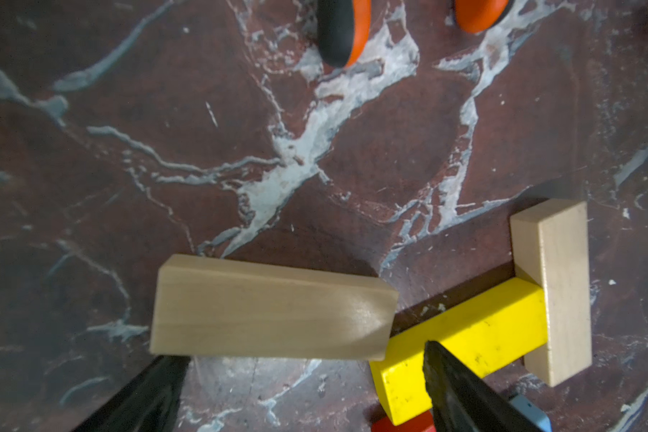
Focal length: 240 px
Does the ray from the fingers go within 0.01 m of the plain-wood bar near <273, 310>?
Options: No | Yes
No

